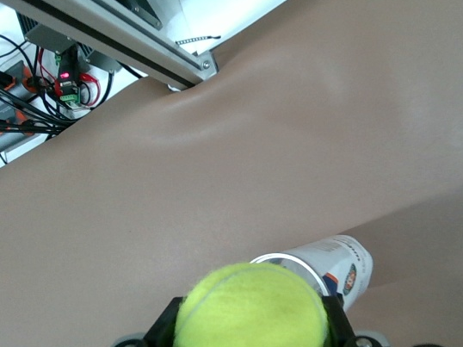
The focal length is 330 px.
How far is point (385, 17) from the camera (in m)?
0.402
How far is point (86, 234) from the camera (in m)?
0.551
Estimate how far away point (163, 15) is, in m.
0.514
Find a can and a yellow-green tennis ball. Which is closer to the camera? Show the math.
Can: at (336, 264), depth ~ 25.7 cm
Yellow-green tennis ball: at (251, 332), depth ~ 11.7 cm
Comparison: 11.7 < 25.7
Answer: yellow-green tennis ball
